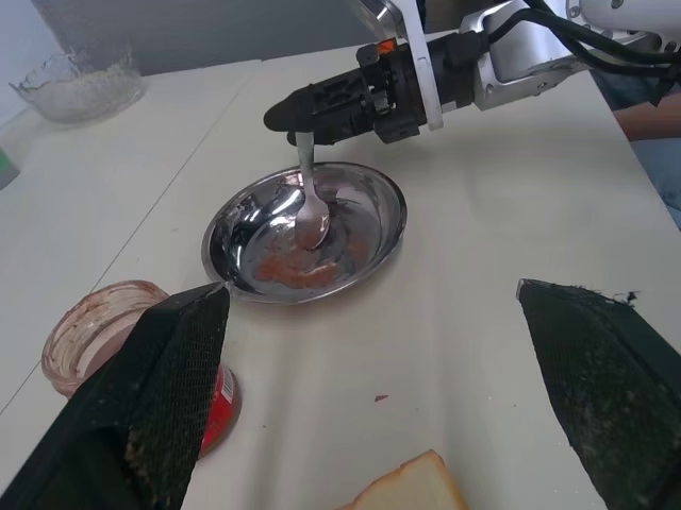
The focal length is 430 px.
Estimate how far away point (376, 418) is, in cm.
20.0
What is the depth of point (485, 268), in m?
0.250
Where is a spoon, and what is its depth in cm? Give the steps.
Position in the image: (310, 205)
Edge pixels: (312, 135), (312, 249)
Size in the image = 249 − 135 = 114 px
True size ≈ 7.7 cm
Distance = focal length × true size / size in the image = 430 × 7.7 / 114 = 29.0 cm
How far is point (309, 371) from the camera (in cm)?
22.6
